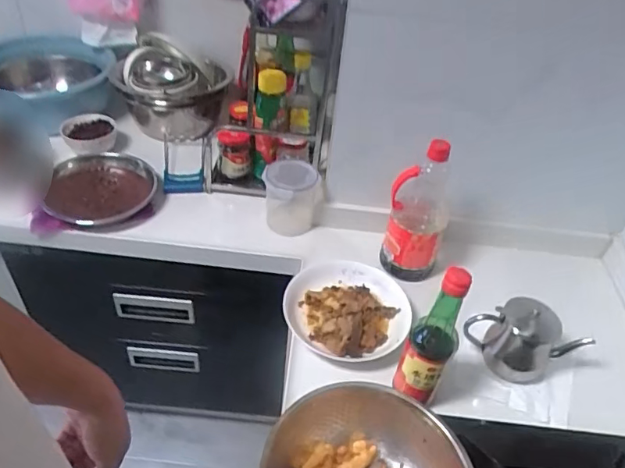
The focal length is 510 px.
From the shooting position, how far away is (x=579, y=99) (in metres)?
0.87

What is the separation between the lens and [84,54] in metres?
1.30

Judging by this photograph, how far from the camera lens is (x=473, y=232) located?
1.05 m

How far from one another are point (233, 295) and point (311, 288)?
0.26 metres

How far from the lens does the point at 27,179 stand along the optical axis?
1022mm

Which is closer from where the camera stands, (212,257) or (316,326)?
(316,326)

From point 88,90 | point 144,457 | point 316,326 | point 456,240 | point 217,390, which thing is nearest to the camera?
point 316,326

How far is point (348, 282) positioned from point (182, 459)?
36.53 inches

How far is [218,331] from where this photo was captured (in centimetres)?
120.2

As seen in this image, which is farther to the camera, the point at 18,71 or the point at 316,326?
the point at 18,71

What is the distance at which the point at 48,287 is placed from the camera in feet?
3.80

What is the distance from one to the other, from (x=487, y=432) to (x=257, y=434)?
97.1 cm

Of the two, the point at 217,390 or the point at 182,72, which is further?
the point at 217,390

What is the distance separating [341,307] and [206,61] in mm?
788

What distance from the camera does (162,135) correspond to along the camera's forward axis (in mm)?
1218

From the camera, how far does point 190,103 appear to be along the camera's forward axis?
3.718 ft

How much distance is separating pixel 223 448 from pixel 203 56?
1111mm

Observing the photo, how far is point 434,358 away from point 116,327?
845 mm

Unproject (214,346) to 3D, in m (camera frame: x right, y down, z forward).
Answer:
(-0.238, 0.274, 1.239)

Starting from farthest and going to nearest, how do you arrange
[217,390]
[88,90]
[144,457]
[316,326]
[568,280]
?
[144,457]
[217,390]
[88,90]
[568,280]
[316,326]

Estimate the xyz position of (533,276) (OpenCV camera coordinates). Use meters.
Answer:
(0.416, 0.080, 0.963)

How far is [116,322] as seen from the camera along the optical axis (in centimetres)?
121.1

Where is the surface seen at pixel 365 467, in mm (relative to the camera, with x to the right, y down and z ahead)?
(68, 301, 658)
